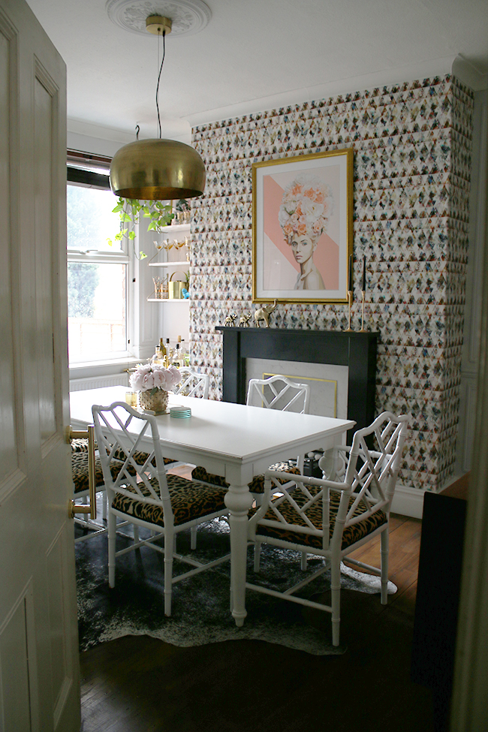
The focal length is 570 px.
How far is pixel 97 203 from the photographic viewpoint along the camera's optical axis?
539 cm

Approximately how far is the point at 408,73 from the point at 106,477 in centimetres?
311

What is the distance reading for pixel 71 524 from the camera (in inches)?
65.2

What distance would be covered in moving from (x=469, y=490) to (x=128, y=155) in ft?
7.23

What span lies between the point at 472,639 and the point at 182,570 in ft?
8.21

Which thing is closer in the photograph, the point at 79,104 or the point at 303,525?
the point at 303,525

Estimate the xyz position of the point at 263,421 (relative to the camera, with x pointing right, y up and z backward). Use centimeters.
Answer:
(11, -30, -311)

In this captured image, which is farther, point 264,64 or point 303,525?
point 264,64

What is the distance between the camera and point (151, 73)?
3.84 metres

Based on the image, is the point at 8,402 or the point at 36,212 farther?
the point at 36,212

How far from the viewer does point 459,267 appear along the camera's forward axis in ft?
12.8

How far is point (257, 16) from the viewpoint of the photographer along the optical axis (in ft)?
9.93

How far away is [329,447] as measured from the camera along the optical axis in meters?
2.96

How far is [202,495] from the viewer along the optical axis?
109 inches

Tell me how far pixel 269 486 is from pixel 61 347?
1.16 meters

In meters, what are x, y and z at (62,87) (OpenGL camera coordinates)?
(-0.48, 0.74, -1.52)

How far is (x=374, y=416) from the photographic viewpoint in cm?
404

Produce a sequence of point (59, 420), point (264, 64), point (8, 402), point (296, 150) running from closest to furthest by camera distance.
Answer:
point (8, 402) < point (59, 420) < point (264, 64) < point (296, 150)

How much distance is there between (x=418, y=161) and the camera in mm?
3730

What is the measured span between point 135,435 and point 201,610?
0.87 metres

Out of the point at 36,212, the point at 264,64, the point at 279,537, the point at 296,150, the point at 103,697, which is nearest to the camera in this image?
the point at 36,212

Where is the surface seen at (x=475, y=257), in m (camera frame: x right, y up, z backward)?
(1.61, 0.75, -3.98)

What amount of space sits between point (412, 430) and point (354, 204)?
163 centimetres
